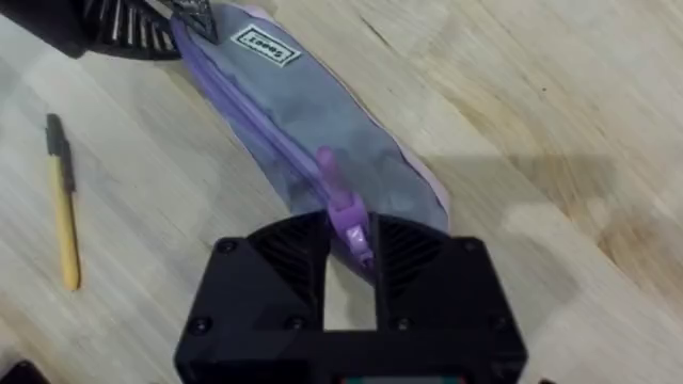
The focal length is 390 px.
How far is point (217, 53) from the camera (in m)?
0.22
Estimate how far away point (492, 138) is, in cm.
27.9
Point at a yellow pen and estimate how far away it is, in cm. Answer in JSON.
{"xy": [58, 144], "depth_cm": 32.1}
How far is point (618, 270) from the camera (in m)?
0.27
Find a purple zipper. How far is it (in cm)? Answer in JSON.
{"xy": [290, 153], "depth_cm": 20.9}
